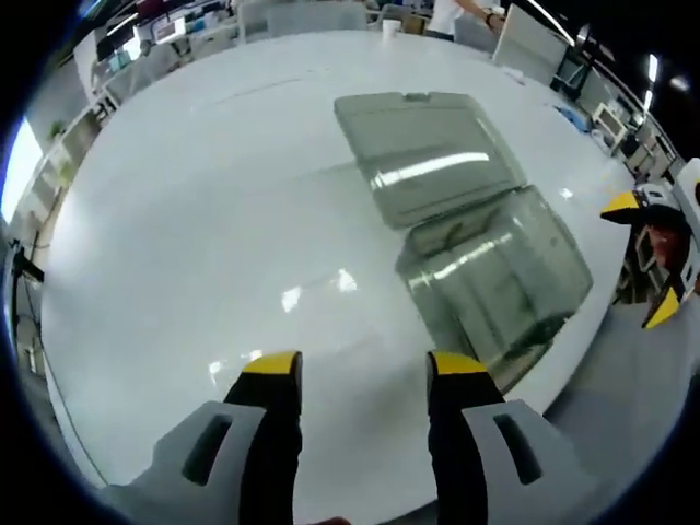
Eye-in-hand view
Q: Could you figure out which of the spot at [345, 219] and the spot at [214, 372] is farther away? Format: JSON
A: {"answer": "spot at [345, 219]"}
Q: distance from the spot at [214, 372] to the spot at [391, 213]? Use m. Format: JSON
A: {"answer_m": 0.168}
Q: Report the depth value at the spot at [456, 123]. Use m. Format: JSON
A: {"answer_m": 0.188}
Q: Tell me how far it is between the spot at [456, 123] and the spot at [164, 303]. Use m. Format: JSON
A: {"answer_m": 0.317}
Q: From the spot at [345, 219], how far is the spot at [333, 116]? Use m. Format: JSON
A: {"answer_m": 0.168}
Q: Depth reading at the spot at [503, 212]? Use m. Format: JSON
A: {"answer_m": 0.191}
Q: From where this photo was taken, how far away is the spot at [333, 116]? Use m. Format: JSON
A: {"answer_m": 0.265}
